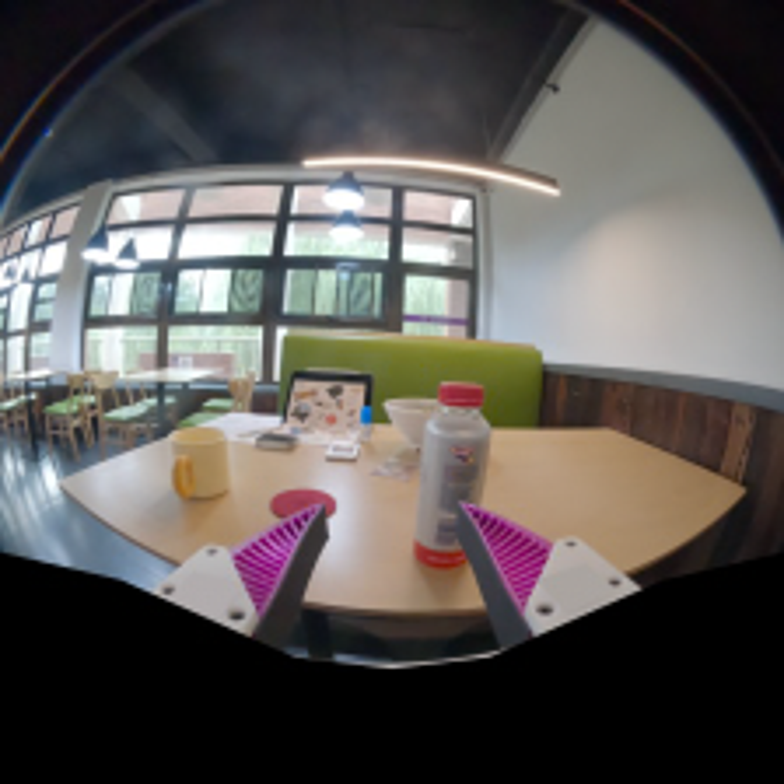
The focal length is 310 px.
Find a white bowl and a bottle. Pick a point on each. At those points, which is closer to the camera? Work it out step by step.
White bowl: at (411, 414), depth ~ 59.6 cm
Bottle: at (456, 446), depth ~ 24.1 cm
Comparison: 24.1 < 59.6
Answer: bottle
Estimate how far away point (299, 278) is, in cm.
289.8
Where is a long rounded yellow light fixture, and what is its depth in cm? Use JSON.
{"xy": [509, 176], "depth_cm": 101.1}
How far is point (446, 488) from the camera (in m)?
0.246
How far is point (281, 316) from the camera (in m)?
2.911
